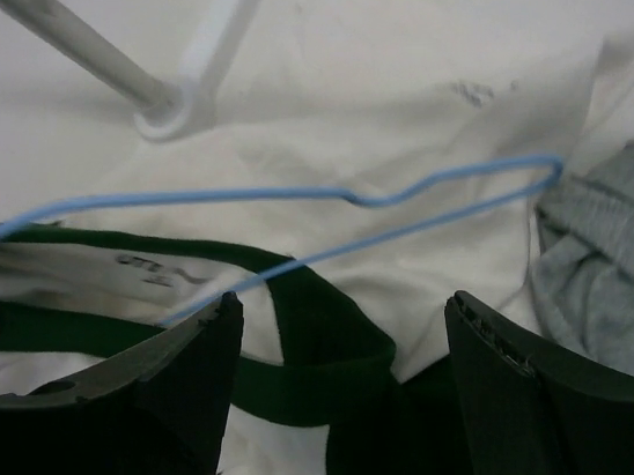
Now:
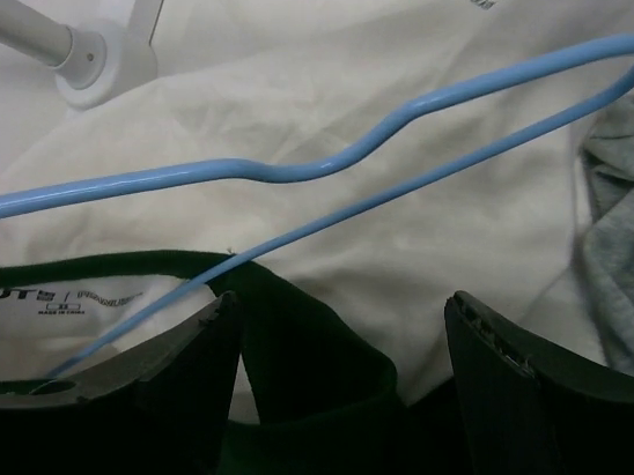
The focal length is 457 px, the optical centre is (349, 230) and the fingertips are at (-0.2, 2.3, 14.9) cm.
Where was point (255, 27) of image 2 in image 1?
[303, 95]
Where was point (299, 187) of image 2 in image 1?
[332, 216]
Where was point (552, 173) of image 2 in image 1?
[514, 222]
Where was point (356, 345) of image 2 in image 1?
[368, 328]
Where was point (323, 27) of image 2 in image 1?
[355, 101]
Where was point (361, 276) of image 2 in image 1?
[372, 283]
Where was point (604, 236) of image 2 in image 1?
[546, 267]
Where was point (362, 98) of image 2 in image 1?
[386, 157]
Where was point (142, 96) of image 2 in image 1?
[214, 137]
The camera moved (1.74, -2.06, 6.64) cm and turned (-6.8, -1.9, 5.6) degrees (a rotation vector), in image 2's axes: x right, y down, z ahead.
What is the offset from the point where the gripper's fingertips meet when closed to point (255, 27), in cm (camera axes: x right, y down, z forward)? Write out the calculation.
In image 1: (303, 95)
Lens distortion: small
Without the rotation = (303, 95) rotated by (6.8, 1.9, -5.6) degrees = (300, 39)
Disparity in x = 300 - 255 = 45 px
Pixels from centre = 300 - 349 = -49 px
Depth = (focal length * move right - pixels from centre * move ahead) / disparity = (457 * 1.74 - (-49) * 6.64) / 45 = (795.18 - (-325.36)) / 45 = 1120.54 / 45 = 24.9 cm
Right of the camera ~ -5.2 cm
Down from the camera ~ -11.2 cm
Offset = (right, down, depth) - fingertips = (-5.2, -11.2, 24.9) - (-0.2, 2.3, 14.9) = (-5.0, -13.5, 10.0) cm
Between the fingers? no
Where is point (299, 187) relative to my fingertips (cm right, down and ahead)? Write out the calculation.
In image 1: (332, 216)
Lens distortion: small
Without the rotation = (332, 216) rotated by (6.8, 1.9, -5.6) degrees = (343, 162)
Disparity in x = 343 - 299 = 44 px
Pixels from centre = 343 - 349 = -6 px
Depth = (focal length * move right - pixels from centre * move ahead) / disparity = (457 * 1.74 - (-6) * 6.64) / 44 = (795.18 - (-39.84)) / 44 = 835.02 / 44 = 19.0 cm
Right of the camera = (x - centre x) * depth / focal length = (299 - 349) * 19.0 / 457 = -2.1 cm
Down from the camera = (y - centre y) * depth / focal length = (187 - 230) * 19.0 / 457 = -1.8 cm
Offset = (right, down, depth) - fingertips = (-2.1, -1.8, 19.0) - (-0.2, 2.3, 14.9) = (-1.9, -4.1, 4.1) cm
Between the fingers? no
